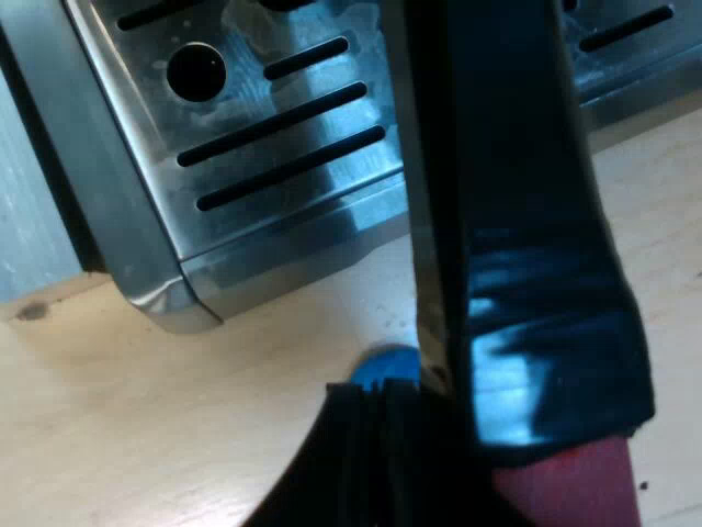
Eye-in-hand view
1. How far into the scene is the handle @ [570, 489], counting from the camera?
Its depth is about 0.081 m.
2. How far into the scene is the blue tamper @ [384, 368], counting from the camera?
Its depth is about 0.279 m.
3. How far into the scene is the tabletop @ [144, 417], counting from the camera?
Its depth is about 0.269 m.
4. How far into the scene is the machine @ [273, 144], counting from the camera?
Its depth is about 0.220 m.
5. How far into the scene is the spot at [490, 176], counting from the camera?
Its depth is about 0.084 m.
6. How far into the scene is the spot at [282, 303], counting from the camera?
Its depth is about 0.276 m.
